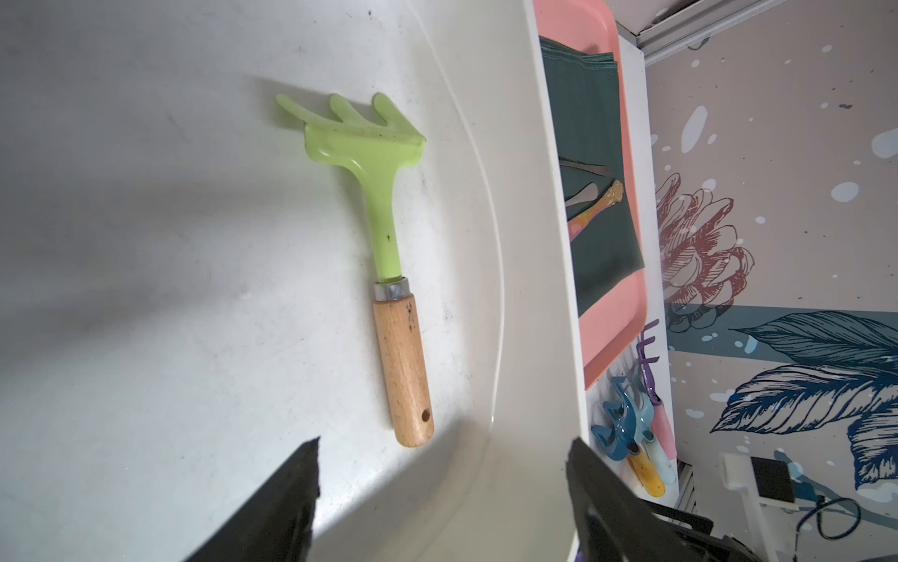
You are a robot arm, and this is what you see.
Question: What distance lies between the green rake at (389, 253) and the tips of the gripper? No need to be exact.
Answer: 97 mm.

Question: Would a 200 mm advance of the TCP along its approach vector fall short of the box at (525, 292)?
Answer: No.

Question: In this picture, the box at (525, 292) is left of the gripper or right?
Answer: Right.

